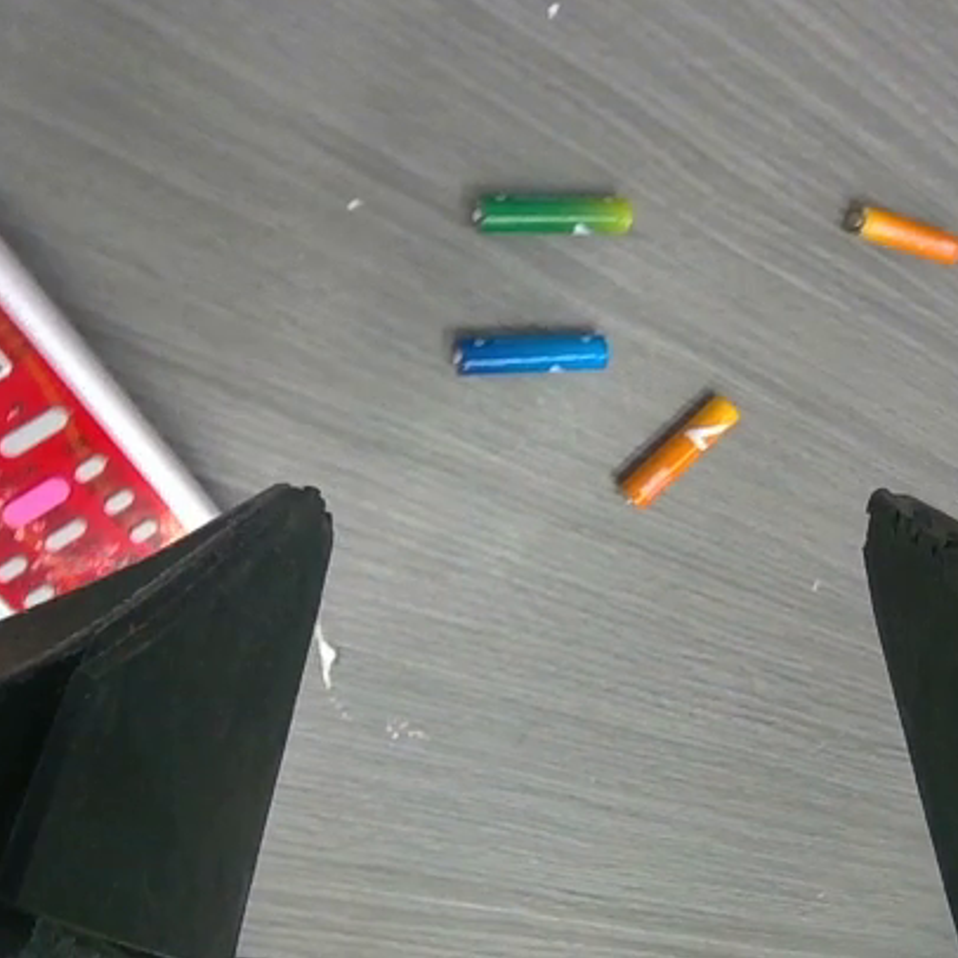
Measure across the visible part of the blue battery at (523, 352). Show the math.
Real span ≈ 4.3 cm
Edges: (454, 355), (607, 350)
Span in pixels = √((607 − 454)² + (355 − 350)²) = 153 px
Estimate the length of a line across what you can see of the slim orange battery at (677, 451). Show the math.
Real span ≈ 4.3 cm
Edges: (626, 497), (730, 404)
Span in pixels = √((730 − 626)² + (497 − 404)²) = 140 px
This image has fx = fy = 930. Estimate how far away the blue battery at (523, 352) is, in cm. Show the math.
Depth = focal length × real span ÷ span in pixels = 930 × 4.3 ÷ 153 = 26.1 cm
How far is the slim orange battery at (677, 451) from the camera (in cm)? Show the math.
Depth = focal length × real span ÷ span in pixels = 930 × 4.3 ÷ 140 = 28.6 cm
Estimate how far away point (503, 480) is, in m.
0.27
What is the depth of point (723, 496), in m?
0.30
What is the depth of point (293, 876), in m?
0.28
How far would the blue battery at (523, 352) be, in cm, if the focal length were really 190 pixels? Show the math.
Depth = focal length × real span ÷ span in pixels = 190 × 4.3 ÷ 153 = 5.3 cm
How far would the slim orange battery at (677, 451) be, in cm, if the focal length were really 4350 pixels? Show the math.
Depth = focal length × real span ÷ span in pixels = 4350 × 4.3 ÷ 140 = 133.6 cm
